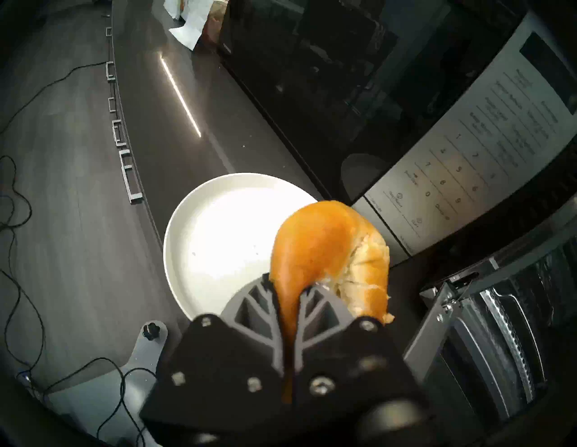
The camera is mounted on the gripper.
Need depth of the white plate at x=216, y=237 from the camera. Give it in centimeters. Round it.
I'd say 21 centimeters.
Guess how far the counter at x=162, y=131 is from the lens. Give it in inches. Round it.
Estimated at 10 inches.
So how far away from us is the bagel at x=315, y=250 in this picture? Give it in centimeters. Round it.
Approximately 11 centimeters.
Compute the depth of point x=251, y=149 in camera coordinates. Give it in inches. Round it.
It's 12 inches away.
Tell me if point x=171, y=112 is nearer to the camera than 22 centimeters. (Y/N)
N.
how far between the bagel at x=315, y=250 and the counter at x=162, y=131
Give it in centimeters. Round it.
Roughly 26 centimeters in a straight line.
